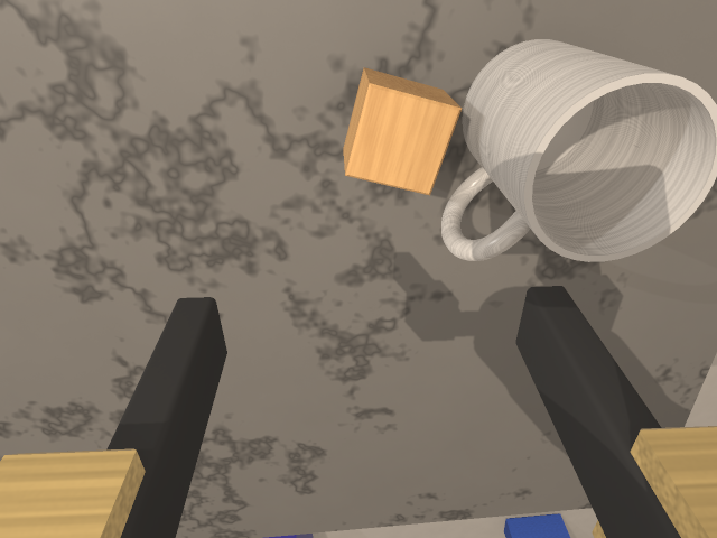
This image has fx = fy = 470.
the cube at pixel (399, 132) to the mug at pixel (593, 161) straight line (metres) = 0.108
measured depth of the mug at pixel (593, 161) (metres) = 0.248
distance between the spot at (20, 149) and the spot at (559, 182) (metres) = 0.292
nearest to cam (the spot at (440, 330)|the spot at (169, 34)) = spot at (169, 34)
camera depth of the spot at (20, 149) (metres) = 0.257
